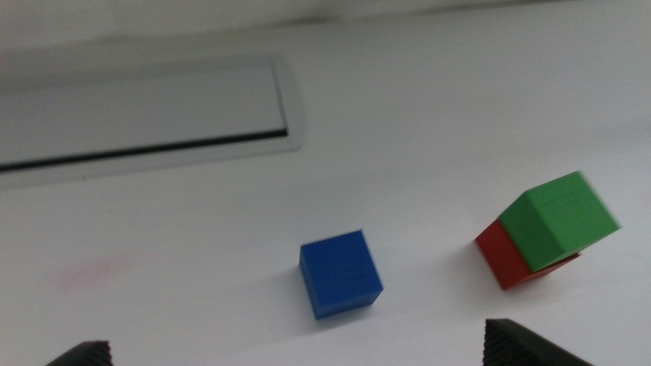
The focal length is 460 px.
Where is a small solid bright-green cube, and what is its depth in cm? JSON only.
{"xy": [556, 220], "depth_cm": 30.3}
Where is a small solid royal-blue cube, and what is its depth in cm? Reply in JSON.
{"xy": [338, 267], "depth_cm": 33.1}
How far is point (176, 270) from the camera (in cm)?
38.6
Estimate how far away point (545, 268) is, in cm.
33.6
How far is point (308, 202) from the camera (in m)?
0.410
